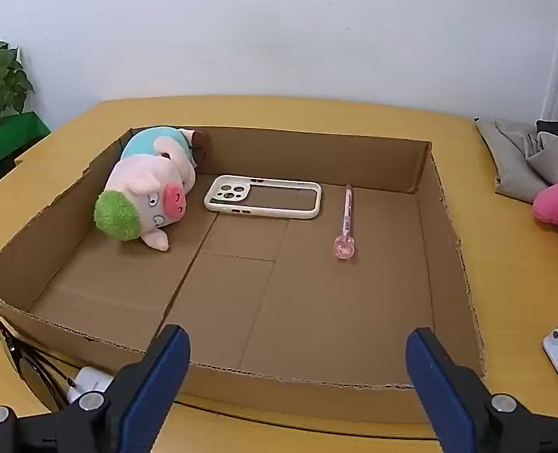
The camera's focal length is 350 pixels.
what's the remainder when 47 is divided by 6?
The remainder is 5.
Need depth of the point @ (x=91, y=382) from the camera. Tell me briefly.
Around 9.6 inches.
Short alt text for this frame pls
Open cardboard box on a table
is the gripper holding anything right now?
No, the gripper isn't holding anything.
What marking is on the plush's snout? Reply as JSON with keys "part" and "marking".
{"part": "snout", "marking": "two nostril spots"}
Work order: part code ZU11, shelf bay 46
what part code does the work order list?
The work order lists part code ZU11.
